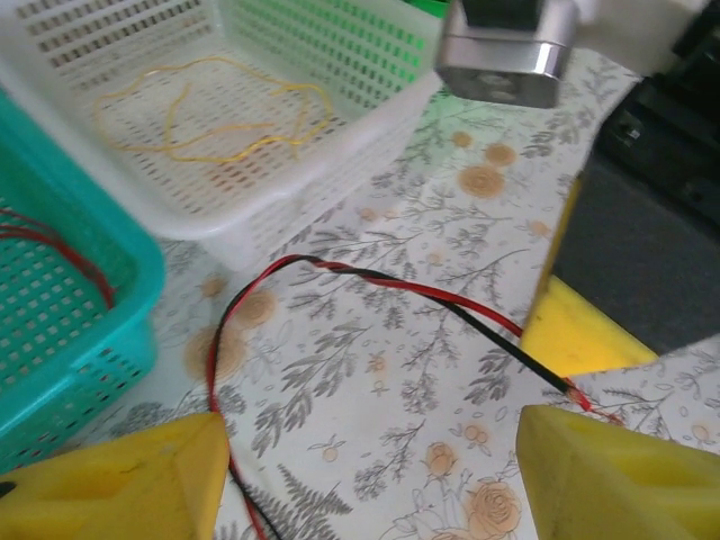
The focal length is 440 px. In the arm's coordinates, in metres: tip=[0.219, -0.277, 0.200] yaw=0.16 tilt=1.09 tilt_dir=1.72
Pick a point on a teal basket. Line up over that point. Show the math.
Teal basket: at (73, 353)
Spot straight below the gripper: (371, 528)
Offset right in the picture ≈ -0.126 m
Offset up in the picture ≈ 0.055 m
Picture right, in the arm's axes = (cos(yaw), sin(yaw)) = (cos(0.16), sin(0.16)) = (0.987, 0.159)
Picture up, in the arm's axes = (-sin(yaw), cos(yaw)) = (-0.159, 0.987)
Move = offset right * picture right + offset up * picture up = -0.126 * (0.987, 0.159) + 0.055 * (-0.159, 0.987) = (-0.133, 0.034) m
Target = tip + move = (0.219, -0.277) + (-0.133, 0.034) = (0.086, -0.243) m
Distance to move = sqrt((-0.133)^2 + 0.034^2) = 0.137 m
Lined up before the move (within 0.02 m)? 0.137 >= 0.02, so no
